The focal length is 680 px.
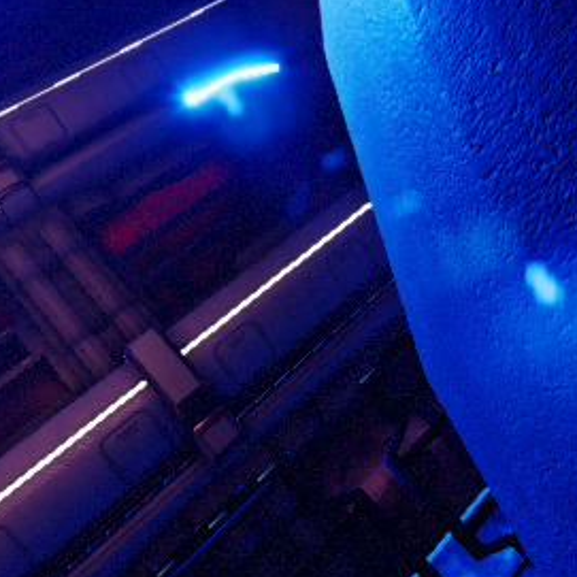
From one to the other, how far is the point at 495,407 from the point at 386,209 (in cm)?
77

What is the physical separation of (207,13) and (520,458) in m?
10.9

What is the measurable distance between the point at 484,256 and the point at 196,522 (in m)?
7.64

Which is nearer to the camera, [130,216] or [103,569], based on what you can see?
[103,569]

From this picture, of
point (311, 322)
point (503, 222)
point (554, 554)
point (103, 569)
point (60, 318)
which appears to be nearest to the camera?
point (503, 222)

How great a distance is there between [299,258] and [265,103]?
377cm

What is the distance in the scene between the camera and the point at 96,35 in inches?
498

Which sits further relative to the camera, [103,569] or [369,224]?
[369,224]

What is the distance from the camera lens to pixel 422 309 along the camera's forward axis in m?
2.02

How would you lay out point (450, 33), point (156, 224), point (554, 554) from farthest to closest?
point (156, 224), point (554, 554), point (450, 33)

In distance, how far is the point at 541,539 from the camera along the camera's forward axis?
5.85ft

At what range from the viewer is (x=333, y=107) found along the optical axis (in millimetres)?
10926

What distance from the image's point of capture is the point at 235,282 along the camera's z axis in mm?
9099

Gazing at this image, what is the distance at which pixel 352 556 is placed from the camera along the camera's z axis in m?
8.45

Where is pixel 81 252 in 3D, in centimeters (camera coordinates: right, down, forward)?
(-288, -60, 1011)

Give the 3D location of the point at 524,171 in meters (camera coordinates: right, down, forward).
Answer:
(0.48, -0.24, 1.31)

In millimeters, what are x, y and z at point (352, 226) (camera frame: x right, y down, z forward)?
(904, -889, 9274)

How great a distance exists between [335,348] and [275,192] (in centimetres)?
326

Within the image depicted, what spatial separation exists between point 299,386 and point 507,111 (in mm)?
7484

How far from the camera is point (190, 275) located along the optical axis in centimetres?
1043

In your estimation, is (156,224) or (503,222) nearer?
(503,222)

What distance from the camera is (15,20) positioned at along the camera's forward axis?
1264 cm

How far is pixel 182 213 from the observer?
1081 centimetres
